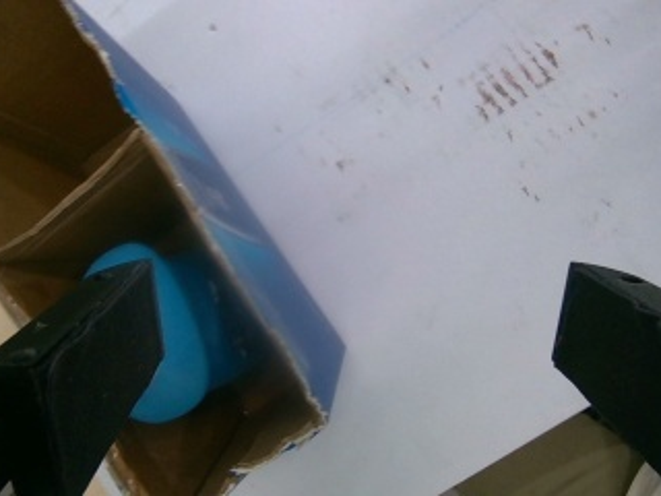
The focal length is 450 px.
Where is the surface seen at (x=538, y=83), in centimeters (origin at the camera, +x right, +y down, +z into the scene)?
(15.9, -12.6, 34.8)

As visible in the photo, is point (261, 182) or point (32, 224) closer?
point (32, 224)

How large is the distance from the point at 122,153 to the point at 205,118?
0.592 feet

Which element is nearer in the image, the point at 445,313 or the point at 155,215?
the point at 155,215

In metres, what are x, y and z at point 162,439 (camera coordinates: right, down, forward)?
(-0.089, 0.101, 0.231)

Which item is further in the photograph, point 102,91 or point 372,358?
point 372,358

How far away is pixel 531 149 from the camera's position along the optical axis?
13.70 inches

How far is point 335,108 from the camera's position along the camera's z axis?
356mm

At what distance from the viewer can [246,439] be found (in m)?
0.264

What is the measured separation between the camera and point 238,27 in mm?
361

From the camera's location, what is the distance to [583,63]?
347 millimetres

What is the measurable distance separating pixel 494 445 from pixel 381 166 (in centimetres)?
23.2

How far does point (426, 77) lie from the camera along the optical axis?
1.157 ft

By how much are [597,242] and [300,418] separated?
267 millimetres

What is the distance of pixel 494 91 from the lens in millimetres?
350

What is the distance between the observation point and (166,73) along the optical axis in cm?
36.3

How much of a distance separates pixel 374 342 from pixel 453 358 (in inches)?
2.41
